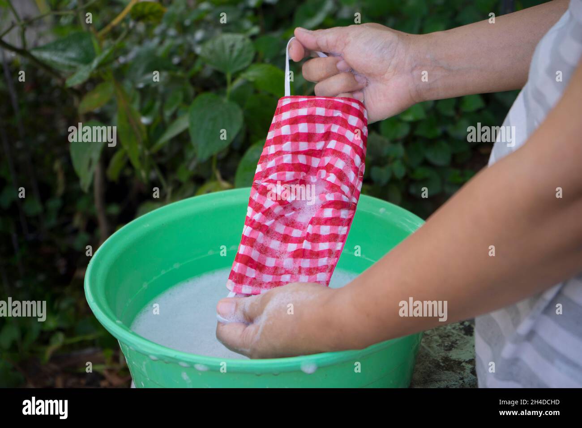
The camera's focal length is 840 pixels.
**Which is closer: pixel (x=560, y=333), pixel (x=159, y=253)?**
Pixel (x=560, y=333)

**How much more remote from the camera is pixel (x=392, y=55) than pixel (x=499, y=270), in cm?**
Approximately 24 cm

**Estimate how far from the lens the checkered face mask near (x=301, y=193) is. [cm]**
Approximately 76 cm

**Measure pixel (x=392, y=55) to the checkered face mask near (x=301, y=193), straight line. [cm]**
Approximately 15 cm

